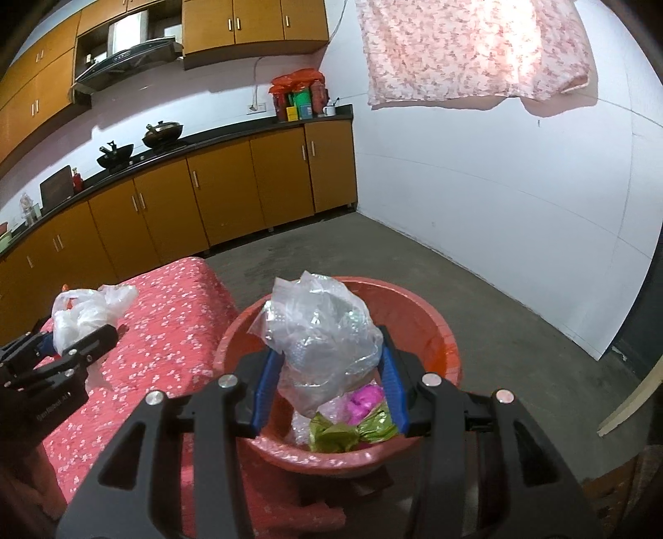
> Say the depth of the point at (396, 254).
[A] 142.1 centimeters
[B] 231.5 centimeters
A
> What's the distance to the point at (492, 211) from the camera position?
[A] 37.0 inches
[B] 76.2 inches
A
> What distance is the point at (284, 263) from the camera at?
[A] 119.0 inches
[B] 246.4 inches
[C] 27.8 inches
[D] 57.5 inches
D
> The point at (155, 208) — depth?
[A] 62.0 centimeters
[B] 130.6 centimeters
B
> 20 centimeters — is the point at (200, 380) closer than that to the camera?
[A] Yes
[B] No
B
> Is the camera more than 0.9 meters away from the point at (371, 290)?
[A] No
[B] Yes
A
